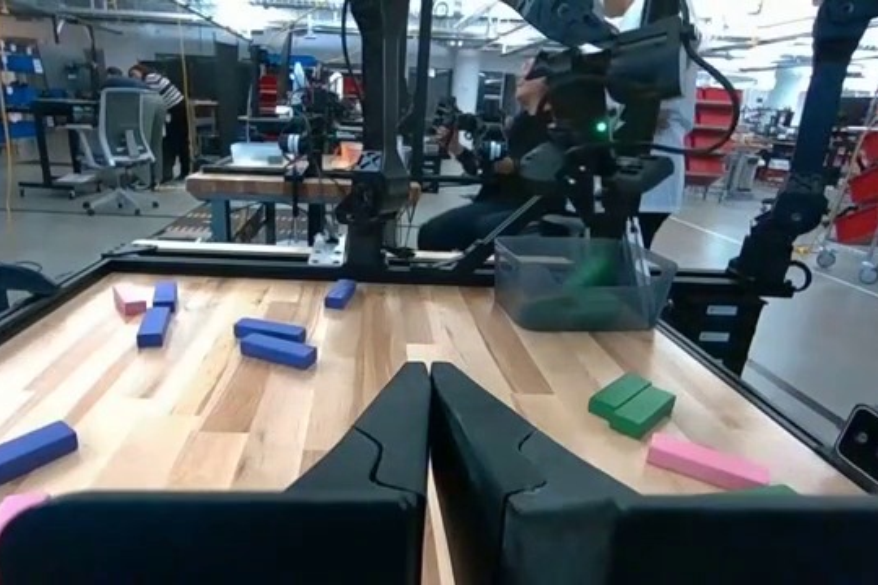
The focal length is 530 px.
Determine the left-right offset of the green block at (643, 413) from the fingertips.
8.1 inches to the right
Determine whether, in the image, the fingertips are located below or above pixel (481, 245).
below
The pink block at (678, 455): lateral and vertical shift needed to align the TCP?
8.1 inches to the right, then 7.3 inches down
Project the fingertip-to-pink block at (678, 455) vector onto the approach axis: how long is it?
around 8.9 inches
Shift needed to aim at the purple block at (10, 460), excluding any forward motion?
10.1 inches to the left, then 6.4 inches down
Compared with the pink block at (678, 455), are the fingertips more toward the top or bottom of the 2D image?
top
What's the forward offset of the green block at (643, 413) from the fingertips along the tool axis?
around 11.2 inches
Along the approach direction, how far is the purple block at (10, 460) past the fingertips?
around 7.4 inches
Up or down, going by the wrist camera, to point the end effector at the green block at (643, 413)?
down
